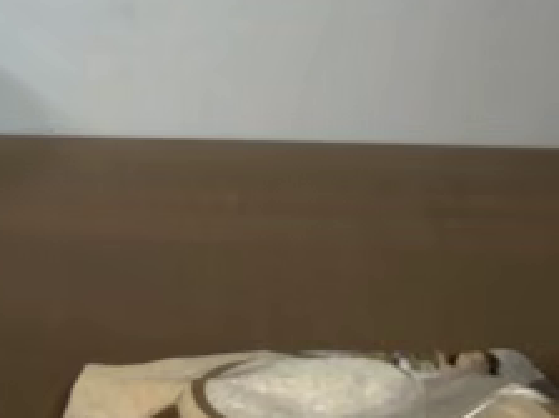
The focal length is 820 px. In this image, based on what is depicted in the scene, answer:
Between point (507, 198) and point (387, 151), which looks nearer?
point (507, 198)

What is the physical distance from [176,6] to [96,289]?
0.792ft

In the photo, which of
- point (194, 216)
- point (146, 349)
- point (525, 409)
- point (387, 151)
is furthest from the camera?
point (387, 151)

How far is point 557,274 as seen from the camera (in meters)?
0.493

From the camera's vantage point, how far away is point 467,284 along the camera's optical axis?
1.563 ft

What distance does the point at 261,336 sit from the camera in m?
0.416

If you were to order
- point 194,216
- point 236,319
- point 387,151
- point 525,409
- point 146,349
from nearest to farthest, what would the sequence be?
point 525,409
point 146,349
point 236,319
point 194,216
point 387,151

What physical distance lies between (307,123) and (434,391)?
0.321 meters

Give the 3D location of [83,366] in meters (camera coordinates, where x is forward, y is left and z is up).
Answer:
(0.381, 0.093, -0.076)

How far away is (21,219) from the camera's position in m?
0.503

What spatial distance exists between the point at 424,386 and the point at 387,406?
0.027 m

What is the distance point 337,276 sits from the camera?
47.4 centimetres

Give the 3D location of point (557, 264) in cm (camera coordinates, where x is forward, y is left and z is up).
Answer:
(50.4, -15.0, -3.1)

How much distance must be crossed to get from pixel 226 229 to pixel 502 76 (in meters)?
0.240

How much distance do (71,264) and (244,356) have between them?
0.132 meters

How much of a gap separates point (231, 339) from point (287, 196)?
6.50 inches

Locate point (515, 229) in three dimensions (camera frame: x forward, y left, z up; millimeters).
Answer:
(538, -136, -12)

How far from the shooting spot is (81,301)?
1.405 feet

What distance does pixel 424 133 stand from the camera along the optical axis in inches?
25.33

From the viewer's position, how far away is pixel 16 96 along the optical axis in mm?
610

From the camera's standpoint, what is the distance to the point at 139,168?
1.915 feet

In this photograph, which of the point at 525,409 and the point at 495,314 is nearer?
the point at 525,409

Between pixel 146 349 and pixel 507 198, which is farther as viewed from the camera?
pixel 507 198
